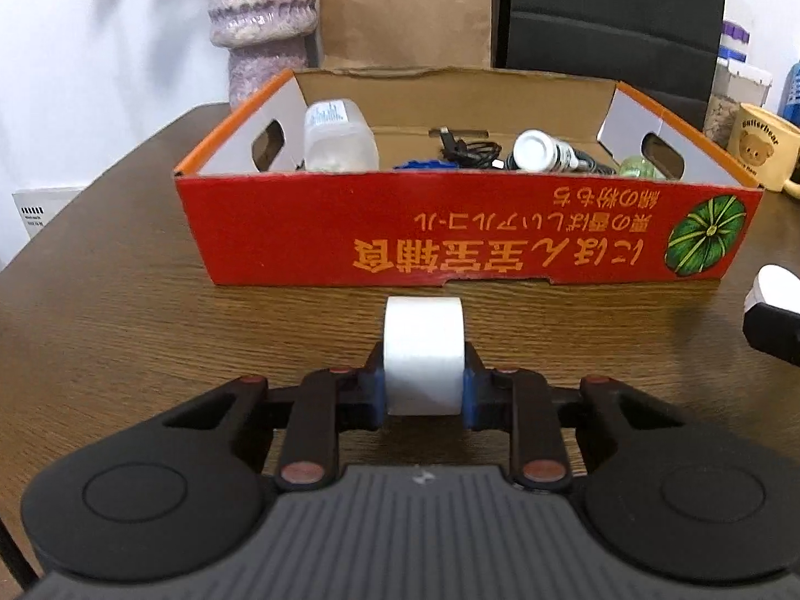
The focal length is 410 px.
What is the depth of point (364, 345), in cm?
18.6
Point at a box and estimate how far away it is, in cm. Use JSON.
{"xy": [278, 224], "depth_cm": 18.7}
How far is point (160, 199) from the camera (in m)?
0.30
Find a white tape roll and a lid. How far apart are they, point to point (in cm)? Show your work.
White tape roll: pixel (422, 329), depth: about 13.0 cm
Lid: pixel (533, 147), depth: about 26.0 cm
Difference across the image: about 11.7 cm
Depth difference = 26.0 - 13.0 = 13.0 cm
Straight-line distance = sqrt(difference across the image^2 + depth difference^2) = sqrt(11.7^2 + 13.0^2) = 17.5 cm
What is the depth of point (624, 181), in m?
0.18
